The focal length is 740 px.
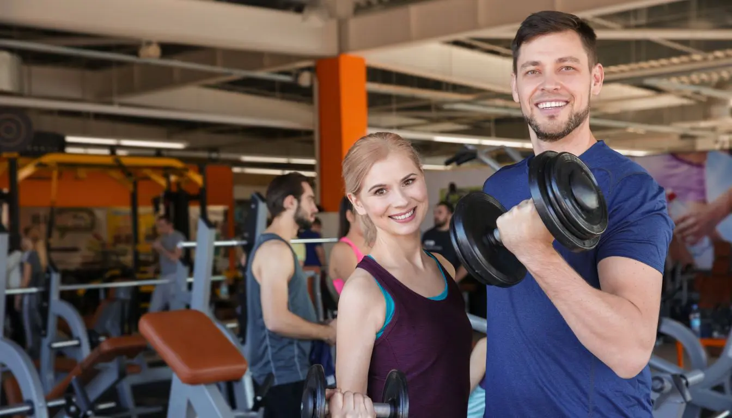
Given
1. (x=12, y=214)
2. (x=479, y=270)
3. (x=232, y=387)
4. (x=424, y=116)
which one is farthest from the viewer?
(x=424, y=116)

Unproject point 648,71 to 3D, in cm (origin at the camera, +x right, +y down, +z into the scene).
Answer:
(305, -149, 798)

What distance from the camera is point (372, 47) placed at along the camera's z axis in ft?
26.1

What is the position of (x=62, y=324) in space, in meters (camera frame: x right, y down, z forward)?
(-3.23, 1.23, 7.88)

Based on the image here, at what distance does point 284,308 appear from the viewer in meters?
2.87

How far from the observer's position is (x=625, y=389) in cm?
119

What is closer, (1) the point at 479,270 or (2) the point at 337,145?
(1) the point at 479,270

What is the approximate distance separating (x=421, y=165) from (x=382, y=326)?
0.41 metres

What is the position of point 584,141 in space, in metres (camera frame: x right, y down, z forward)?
(0.38, -0.12, 1.30)

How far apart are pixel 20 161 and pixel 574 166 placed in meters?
8.82

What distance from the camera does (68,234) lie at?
428 inches

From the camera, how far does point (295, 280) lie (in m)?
2.98

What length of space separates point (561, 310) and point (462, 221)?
20 cm

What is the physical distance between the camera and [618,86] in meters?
8.38

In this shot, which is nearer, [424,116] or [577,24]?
[577,24]

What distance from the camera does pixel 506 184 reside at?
1.38 meters

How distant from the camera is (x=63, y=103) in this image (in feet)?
29.5

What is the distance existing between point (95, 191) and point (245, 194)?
304cm

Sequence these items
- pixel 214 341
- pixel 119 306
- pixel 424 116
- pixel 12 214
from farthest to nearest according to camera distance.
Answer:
pixel 424 116
pixel 12 214
pixel 119 306
pixel 214 341

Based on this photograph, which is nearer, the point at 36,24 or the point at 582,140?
the point at 582,140

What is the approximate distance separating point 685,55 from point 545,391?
734cm

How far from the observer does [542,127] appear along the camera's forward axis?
129 centimetres

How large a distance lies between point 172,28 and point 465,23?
2.79 metres
